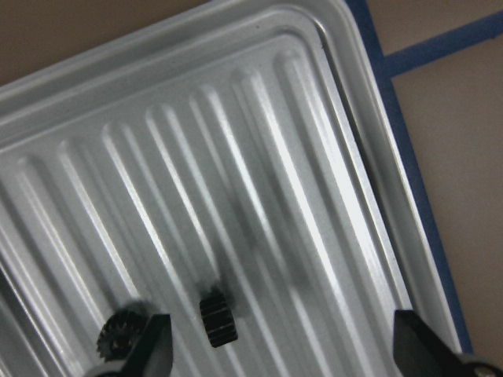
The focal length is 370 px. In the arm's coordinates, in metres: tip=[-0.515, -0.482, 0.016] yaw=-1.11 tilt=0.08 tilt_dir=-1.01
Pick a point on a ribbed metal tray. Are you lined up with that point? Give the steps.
Ribbed metal tray: at (182, 160)
Where the gripper would land: (274, 301)
Gap right in the image ≈ -0.040 m
Gap up in the image ≈ 0.070 m
Image right, in the arm's axes = (cos(yaw), sin(yaw)) = (cos(-1.11), sin(-1.11)) = (0.445, -0.896)
Image up, in the arm's axes = (-sin(yaw), cos(yaw)) = (0.896, 0.445)
Move = gap right × image right + gap up × image up = -0.040 × (0.445, -0.896) + 0.070 × (0.896, 0.445) = (0.045, 0.067) m
Target = tip + move = (-0.515, -0.482) + (0.045, 0.067) = (-0.470, -0.415) m
Distance to move = √(0.045² + 0.067²) = 0.081 m
Lined up (within 0.02 m)? 0.081 ≥ 0.02, so no
